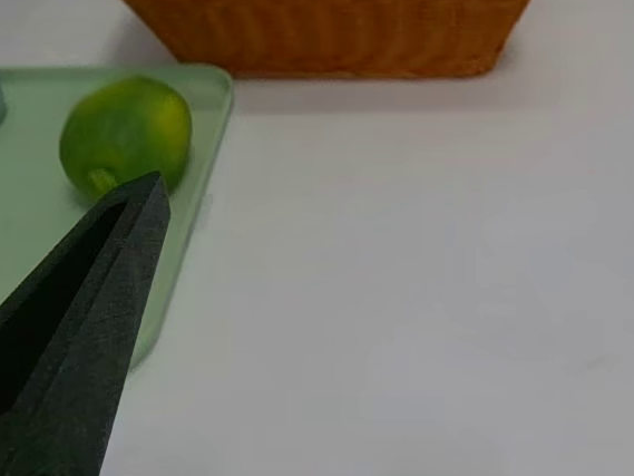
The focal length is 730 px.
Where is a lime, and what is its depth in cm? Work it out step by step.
Pixel: (128, 124)
Opposite edges: (59, 143), (191, 130)
Size in pixels = sqrt((191 - 59)**2 + (143 - 130)**2) = 133 px
Real size ~ 6.6 cm
Depth = focal length * real size / size in pixels = 730 * 6.6 / 133 = 36.2 cm
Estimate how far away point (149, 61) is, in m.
0.53
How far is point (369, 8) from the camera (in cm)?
44.9
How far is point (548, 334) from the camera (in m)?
0.33
